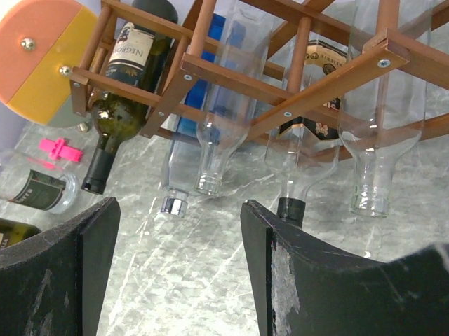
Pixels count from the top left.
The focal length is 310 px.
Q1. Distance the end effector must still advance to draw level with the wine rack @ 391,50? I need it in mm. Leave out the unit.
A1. 94

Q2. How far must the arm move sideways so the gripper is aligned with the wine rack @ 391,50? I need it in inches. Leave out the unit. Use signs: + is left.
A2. -5.1

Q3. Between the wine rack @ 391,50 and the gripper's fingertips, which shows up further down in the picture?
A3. the gripper's fingertips

